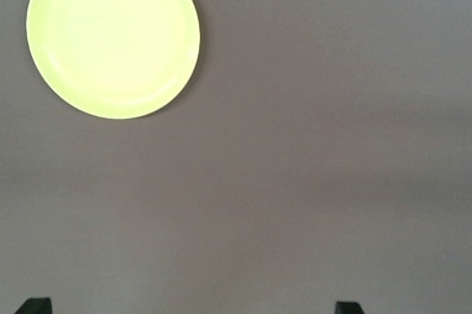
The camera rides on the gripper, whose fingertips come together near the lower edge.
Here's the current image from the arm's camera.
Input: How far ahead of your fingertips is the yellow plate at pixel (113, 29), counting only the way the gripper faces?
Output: 380 mm
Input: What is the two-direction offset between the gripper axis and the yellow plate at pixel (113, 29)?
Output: left: 115 mm, up: 138 mm
